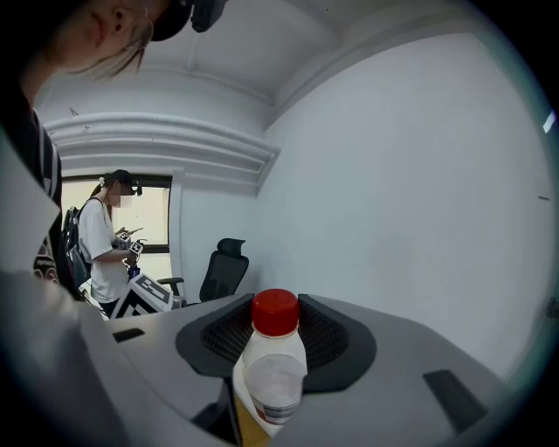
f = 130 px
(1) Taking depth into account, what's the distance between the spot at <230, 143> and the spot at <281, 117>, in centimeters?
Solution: Looks like 67.4 cm.
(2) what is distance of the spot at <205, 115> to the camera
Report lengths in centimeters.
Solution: I'd say 118.2 cm.
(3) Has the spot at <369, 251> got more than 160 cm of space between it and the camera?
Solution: no
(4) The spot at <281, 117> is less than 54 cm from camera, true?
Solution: no
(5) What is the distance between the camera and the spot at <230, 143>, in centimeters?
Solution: Somewhere near 112.9 cm.
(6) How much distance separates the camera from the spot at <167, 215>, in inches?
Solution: It's 52.0 in away.
